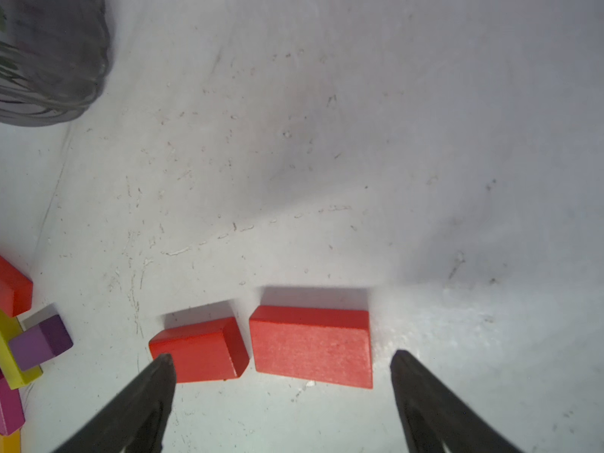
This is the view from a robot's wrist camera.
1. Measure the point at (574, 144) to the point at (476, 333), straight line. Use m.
0.078 m
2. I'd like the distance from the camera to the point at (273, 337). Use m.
0.132 m
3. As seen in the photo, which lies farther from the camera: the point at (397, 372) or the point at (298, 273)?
The point at (298, 273)
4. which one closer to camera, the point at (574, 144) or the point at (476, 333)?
The point at (574, 144)
